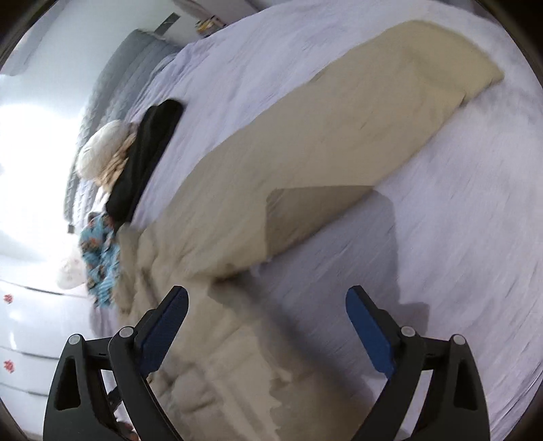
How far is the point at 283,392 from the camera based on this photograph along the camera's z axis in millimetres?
125

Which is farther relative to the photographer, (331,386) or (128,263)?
(128,263)

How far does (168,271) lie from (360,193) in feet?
0.86

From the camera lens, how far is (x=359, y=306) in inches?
3.52

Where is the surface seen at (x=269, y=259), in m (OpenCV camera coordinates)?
(0.003, 0.023, 0.186)

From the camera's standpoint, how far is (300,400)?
11.4 cm

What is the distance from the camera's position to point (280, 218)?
0.558 ft

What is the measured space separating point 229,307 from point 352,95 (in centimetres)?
23.2

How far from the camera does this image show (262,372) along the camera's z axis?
143mm

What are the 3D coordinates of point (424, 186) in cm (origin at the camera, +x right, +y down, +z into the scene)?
(11.1, -3.3, 11.4)

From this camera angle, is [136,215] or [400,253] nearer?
[400,253]

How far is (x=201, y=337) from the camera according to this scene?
0.20 metres

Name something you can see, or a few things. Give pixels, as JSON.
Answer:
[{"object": "grey quilted pillow", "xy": [125, 64]}]

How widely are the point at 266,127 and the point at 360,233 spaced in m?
0.15

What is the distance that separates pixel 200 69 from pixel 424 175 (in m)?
0.74

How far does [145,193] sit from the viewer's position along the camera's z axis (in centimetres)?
50.6

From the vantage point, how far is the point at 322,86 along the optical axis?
180 millimetres
